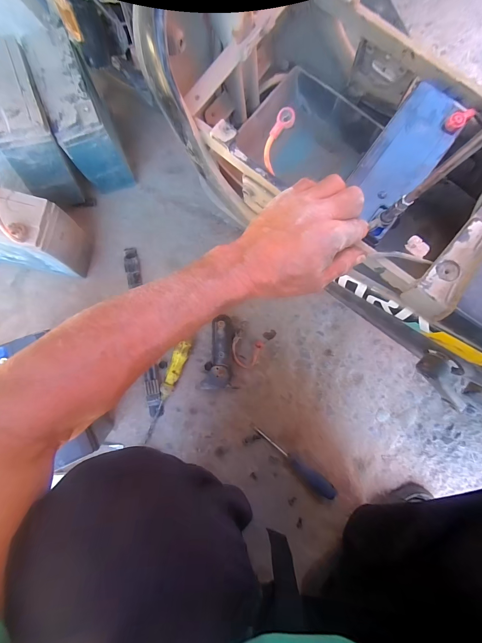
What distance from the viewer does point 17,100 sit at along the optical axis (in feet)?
1.354

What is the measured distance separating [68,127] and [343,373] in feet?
2.033

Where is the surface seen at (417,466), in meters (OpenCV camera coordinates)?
(0.335, 0.274, 0.548)

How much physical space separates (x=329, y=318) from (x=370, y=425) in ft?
0.712

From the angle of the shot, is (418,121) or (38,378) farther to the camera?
(418,121)

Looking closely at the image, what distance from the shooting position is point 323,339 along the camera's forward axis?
1.900 feet

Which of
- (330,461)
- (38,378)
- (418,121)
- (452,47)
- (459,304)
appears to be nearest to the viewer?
(38,378)

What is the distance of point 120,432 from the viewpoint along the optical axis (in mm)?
532

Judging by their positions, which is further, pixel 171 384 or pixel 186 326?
pixel 171 384

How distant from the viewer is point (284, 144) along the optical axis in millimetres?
507

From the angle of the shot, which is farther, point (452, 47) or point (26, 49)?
point (452, 47)

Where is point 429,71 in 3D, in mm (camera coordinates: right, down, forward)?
(212, -281, 325)

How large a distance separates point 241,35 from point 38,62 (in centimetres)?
33.8

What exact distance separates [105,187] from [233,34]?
370mm

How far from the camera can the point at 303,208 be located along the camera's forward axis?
252 mm

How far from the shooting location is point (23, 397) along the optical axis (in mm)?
198

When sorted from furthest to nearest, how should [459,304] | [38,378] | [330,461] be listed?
[330,461] > [459,304] > [38,378]

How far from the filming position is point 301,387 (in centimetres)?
55.9

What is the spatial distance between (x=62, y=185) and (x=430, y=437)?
82.2 cm

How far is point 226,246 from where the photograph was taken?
0.269 m

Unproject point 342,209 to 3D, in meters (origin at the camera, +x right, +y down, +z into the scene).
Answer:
(0.090, -0.099, 0.257)

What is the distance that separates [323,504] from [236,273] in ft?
1.613

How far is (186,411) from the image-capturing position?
1.782ft
